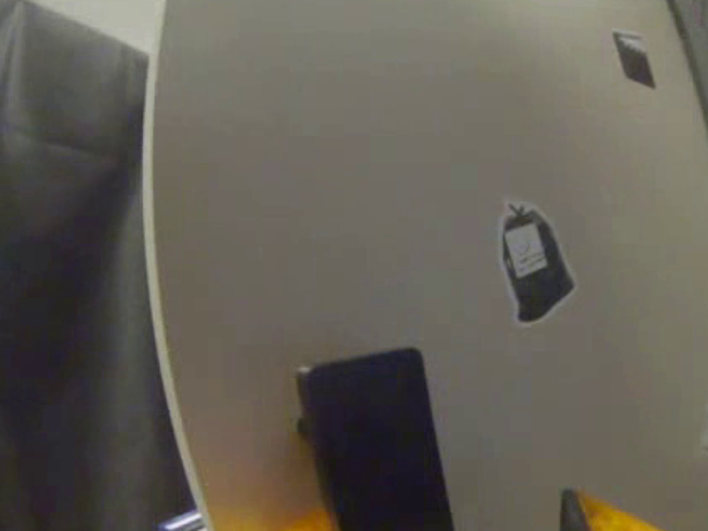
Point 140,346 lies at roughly 38 in from the camera.
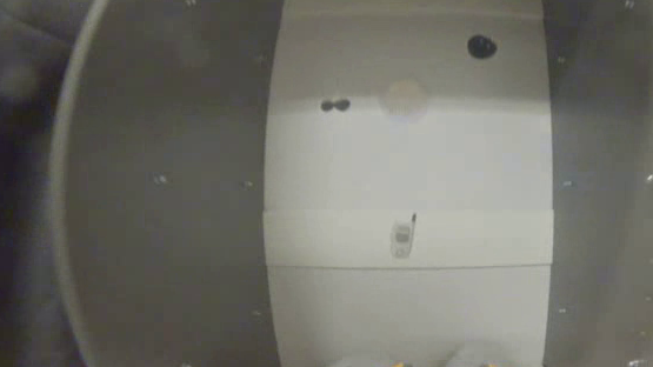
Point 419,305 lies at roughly 16 in from the camera.
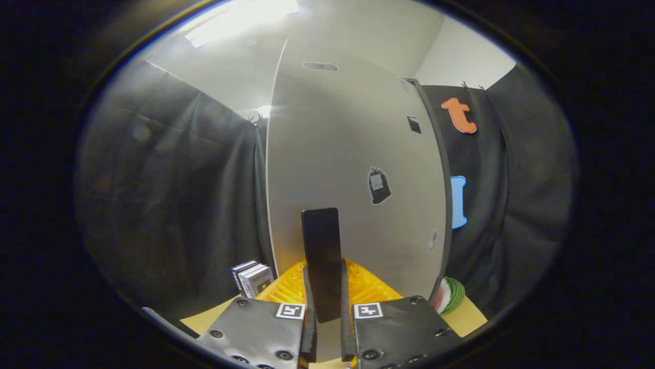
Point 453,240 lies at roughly 27 in from the camera.
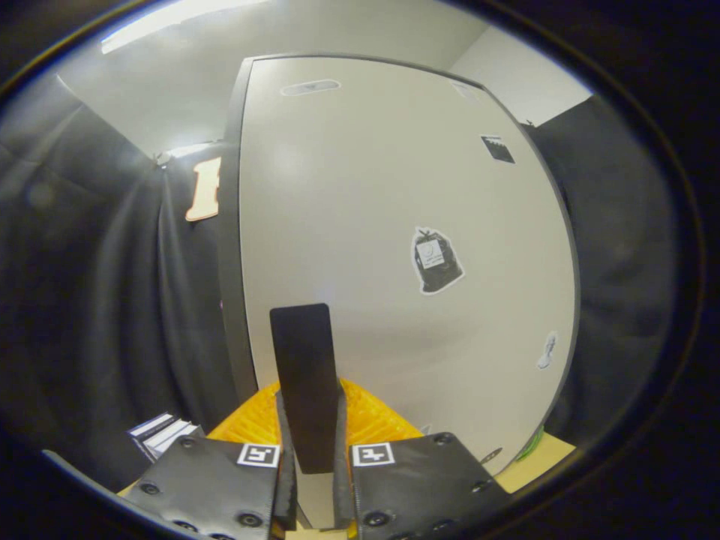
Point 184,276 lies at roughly 26 in from the camera.
